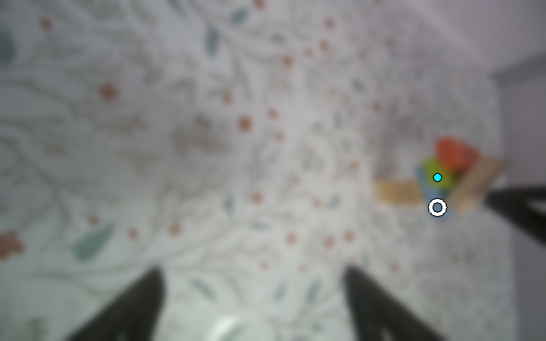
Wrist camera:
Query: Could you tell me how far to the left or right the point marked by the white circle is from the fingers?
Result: 21.1 centimetres to the right
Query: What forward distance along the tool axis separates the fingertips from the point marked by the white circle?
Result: 11.6 centimetres
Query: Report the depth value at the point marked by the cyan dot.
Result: 21.2 centimetres
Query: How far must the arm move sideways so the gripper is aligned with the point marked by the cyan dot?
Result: 20.1 centimetres to the right
